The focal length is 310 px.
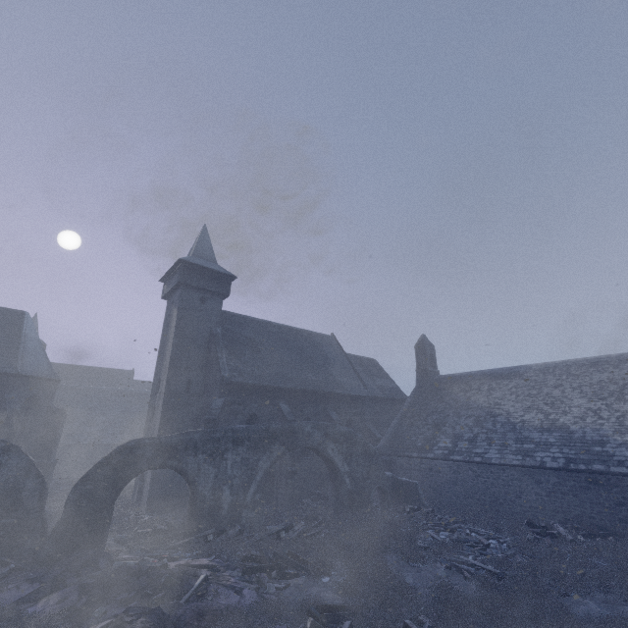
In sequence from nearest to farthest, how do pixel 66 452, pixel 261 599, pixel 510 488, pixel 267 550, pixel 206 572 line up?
1. pixel 261 599
2. pixel 206 572
3. pixel 267 550
4. pixel 510 488
5. pixel 66 452

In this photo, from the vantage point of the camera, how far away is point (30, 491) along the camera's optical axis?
36.5 ft

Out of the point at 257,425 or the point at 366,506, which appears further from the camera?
the point at 366,506

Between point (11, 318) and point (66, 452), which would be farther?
point (66, 452)

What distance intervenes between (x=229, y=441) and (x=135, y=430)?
91.1 feet

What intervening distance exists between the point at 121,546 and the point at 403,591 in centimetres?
1115

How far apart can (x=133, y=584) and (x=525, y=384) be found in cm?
2365

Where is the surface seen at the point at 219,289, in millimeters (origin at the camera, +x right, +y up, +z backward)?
(-6992, 1775, -23188)

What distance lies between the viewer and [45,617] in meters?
7.20

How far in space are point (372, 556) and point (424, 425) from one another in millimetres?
14050

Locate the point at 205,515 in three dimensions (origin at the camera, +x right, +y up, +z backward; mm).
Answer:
(-4503, -8374, -13039)

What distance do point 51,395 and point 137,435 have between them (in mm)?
16090

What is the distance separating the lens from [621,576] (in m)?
9.84

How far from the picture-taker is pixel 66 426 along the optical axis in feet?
106

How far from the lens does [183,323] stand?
21.0 meters

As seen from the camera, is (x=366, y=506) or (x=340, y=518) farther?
(x=366, y=506)

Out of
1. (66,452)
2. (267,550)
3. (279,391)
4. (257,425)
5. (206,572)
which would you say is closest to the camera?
(206,572)

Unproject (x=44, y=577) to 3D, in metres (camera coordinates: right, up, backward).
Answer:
(-7.77, -7.60, -9.06)

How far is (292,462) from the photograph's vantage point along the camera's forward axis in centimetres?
1923

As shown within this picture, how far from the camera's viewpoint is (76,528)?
10.8 m

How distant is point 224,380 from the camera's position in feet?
60.7

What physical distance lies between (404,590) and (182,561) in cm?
763

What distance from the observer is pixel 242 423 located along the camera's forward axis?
19.2 metres
